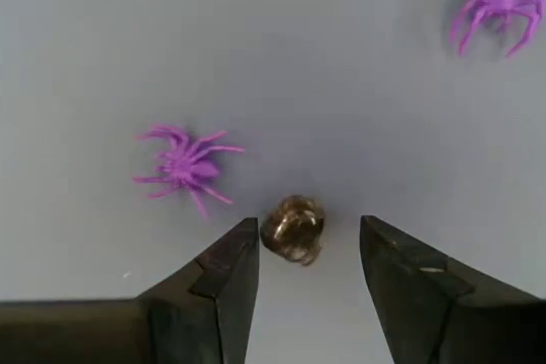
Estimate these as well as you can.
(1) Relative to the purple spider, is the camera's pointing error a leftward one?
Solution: No
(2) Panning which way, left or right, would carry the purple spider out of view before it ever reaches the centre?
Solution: Right
